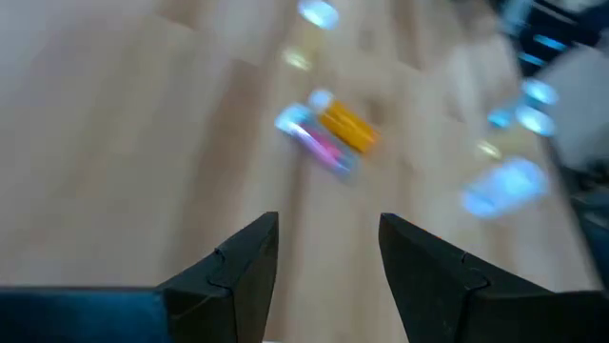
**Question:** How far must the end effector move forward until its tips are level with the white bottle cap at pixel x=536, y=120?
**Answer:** about 21.1 cm

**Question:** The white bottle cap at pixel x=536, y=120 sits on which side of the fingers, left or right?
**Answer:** right

